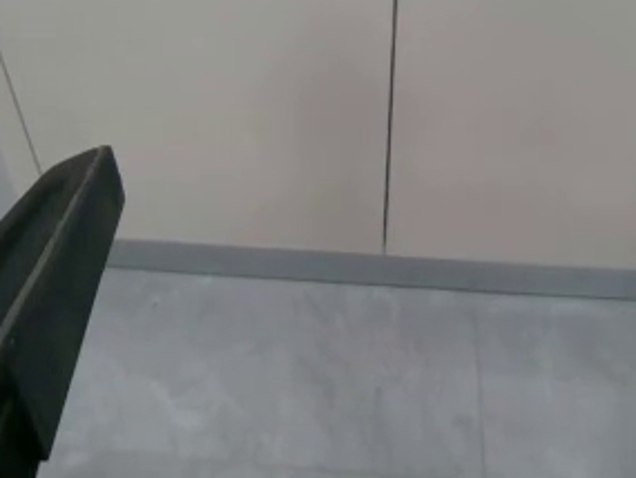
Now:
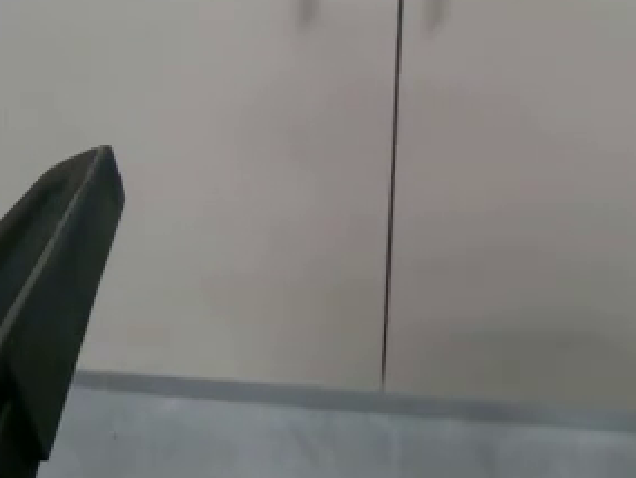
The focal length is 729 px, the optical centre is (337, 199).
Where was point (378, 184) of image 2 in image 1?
[381, 54]
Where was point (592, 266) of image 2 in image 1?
[552, 127]
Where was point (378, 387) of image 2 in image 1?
[380, 250]
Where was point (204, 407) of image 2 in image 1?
[230, 282]
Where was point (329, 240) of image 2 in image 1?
[341, 106]
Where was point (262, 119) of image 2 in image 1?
out of view
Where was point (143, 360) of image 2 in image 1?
[184, 225]
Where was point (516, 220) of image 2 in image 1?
[490, 84]
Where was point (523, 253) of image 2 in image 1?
[496, 115]
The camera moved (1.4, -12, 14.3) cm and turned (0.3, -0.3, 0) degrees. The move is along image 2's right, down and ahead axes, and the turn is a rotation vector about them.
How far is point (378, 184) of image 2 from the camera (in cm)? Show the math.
Match in image 1: (381, 54)
Lens distortion: small
Without the rotation = (381, 54) rotated by (-0.3, 0.3, 0) degrees = (385, 58)
Parallax in y = 58 − 184 = -126 px
Pixels from centre = 58 − 199 = -141 px
Depth = (focal length × move down − pixels from centre × move ahead) ÷ parallax = (729 × (-12) − (-141) × 14.3) ÷ (-126) = (-8748 − (-2016.3)) ÷ (-126) = -6731.7 ÷ (-126) = 53.4 cm
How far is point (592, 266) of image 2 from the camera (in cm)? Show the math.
Match in image 1: (552, 127)
Lens distortion: small
Without the rotation = (552, 127) rotated by (-0.3, 0.3, 0) degrees = (556, 131)
Parallax in y = 131 − 266 = -135 px
Pixels from centre = 131 − 199 = -68 px
Depth = (focal length × move down − pixels from centre × move ahead) ÷ parallax = (729 × (-12) − (-68) × 14.3) ÷ (-135) = (-8748 − (-972.4)) ÷ (-135) = -7775.6 ÷ (-135) = 57.6 cm
